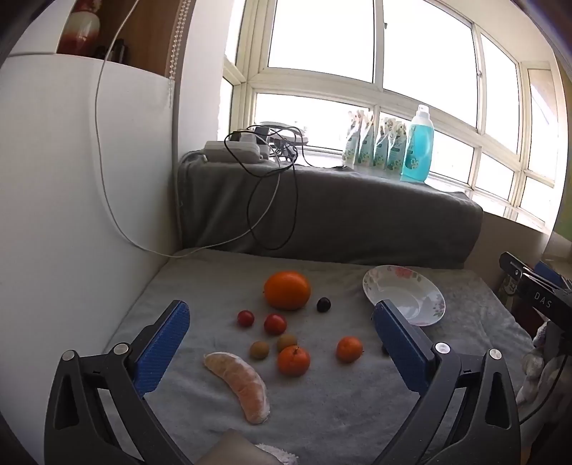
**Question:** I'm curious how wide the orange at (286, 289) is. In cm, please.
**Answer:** approximately 7.5 cm

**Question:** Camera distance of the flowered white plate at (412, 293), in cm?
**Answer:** approximately 39.3 cm

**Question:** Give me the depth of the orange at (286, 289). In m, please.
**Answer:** approximately 0.336 m

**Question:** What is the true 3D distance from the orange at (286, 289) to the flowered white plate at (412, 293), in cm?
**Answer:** approximately 27.4 cm

